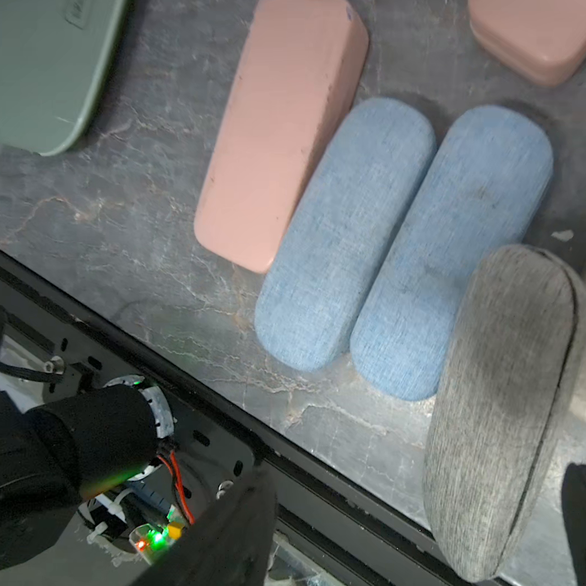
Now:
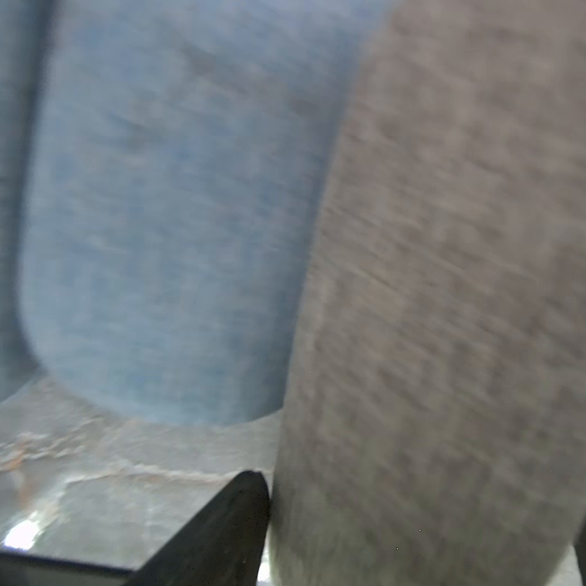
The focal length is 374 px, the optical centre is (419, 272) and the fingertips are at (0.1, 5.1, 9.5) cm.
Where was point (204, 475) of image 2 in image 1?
[364, 422]
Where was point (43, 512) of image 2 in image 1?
[293, 416]
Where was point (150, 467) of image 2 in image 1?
[342, 409]
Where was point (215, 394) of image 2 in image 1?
[406, 382]
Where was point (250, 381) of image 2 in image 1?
[419, 380]
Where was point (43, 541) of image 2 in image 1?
[288, 430]
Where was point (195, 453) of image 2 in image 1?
[363, 409]
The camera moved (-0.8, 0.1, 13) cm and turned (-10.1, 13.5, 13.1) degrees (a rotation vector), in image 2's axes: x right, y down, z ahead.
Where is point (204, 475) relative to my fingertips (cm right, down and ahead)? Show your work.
Same point in image 1: (364, 422)
Lens distortion: small
Corrected for the turn = (364, 422) rotated by (10.1, -13.5, -13.1) degrees = (305, 374)
Parallax in x = 305 - 204 = 101 px
Pixels from centre = 305 - 419 = -114 px
Depth = (focal length * move right - pixels from centre * move ahead) / parallax = (374 * (-0.8) - (-114) * 13) / 101 = (-299.2 - (-1482)) / 101 = 1182.8 / 101 = 11.7 cm
Right of the camera ≈ -6.7 cm
Down from the camera ≈ 5.9 cm
From the fingertips = (right, down, depth) - fingertips = (-6.7, 5.9, 11.7) - (0.1, 5.1, 9.5) = (-6.8, 0.8, 2.2) cm
Between the fingers? no
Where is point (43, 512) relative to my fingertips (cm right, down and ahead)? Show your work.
Same point in image 1: (293, 416)
Lens distortion: small
Corrected for the turn = (293, 416) rotated by (10.1, -13.5, -13.1) degrees = (228, 391)
Parallax in x = 228 - 43 = 185 px
Pixels from centre = 228 - 419 = -191 px
Depth = (focal length * move right - pixels from centre * move ahead) / parallax = (374 * (-0.8) - (-191) * 13) / 185 = (-299.2 - (-2483)) / 185 = 2183.8 / 185 = 11.8 cm
Right of the camera ≈ -11.9 cm
Down from the camera ≈ 7.1 cm
From the fingertips = (right, down, depth) - fingertips = (-11.9, 7.1, 11.8) - (0.1, 5.1, 9.5) = (-12.0, 2.0, 2.3) cm
Between the fingers? no
